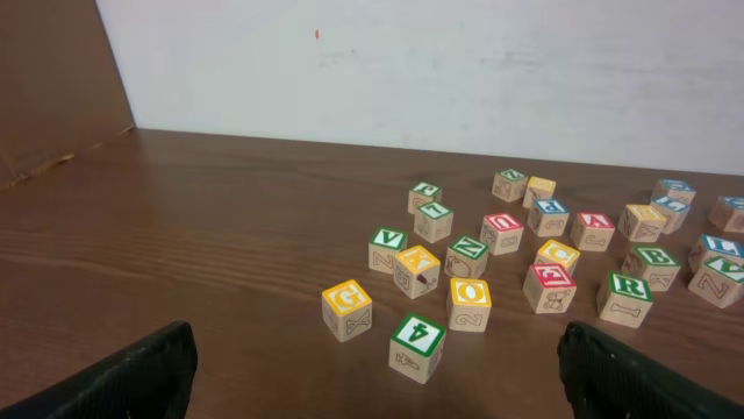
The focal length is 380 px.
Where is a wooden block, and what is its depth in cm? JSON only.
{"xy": [416, 341], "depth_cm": 25.9}
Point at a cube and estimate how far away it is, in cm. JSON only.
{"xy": [623, 297], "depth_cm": 29.9}
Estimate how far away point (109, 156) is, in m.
0.574
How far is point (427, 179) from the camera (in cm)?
52.7
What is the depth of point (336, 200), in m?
0.473
